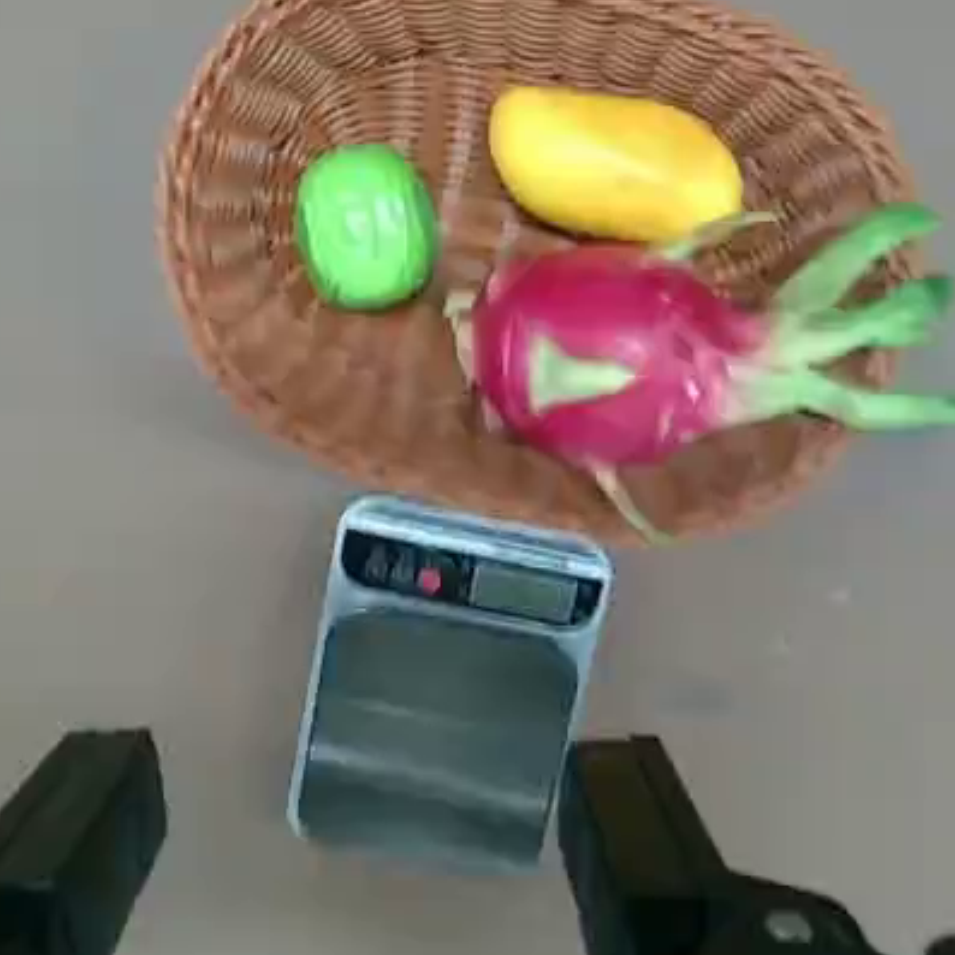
Comparing the pink dragon fruit at (614, 357) and the white electronic scale, the more distant object is the white electronic scale.
The camera is separated from the green apple by 40.7 centimetres.
Measured in 3D, the distance from the yellow-orange fruit at (609, 164) to the pink dragon fruit at (614, 357) is 9.8 centimetres.
The yellow-orange fruit at (609, 164) sits 41.0 centimetres from the camera.
A grasp on the green apple requires a jaw opening of about 6.5 centimetres.
The depth of the wicker basket is 46.6 centimetres.
